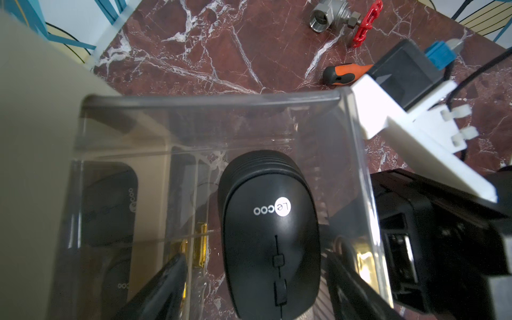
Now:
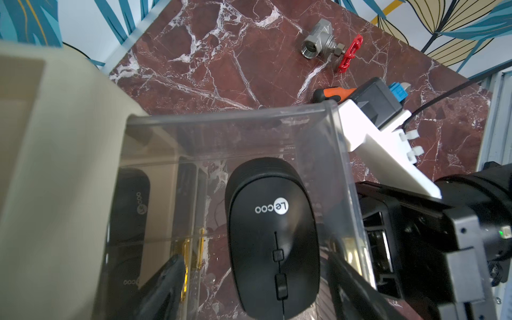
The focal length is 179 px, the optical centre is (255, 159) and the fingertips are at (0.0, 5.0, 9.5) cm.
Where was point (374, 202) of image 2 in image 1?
[397, 201]
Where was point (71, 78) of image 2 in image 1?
out of view
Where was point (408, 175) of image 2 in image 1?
[445, 168]
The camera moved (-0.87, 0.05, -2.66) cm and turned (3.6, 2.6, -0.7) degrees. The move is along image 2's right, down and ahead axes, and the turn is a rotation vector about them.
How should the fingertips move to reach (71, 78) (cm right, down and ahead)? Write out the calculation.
Match in image 1: out of view, so can't triangulate
Estimated depth ≈ 7.8 cm
Right of the camera ≈ -8.0 cm
Down from the camera ≈ -3.3 cm
From the fingertips = (right, down, depth) - fingertips = (-8.0, -3.3, 7.8) - (0.0, 5.0, 9.5) = (-8.0, -8.3, -1.7) cm
Is that point where the fingertips would close? no
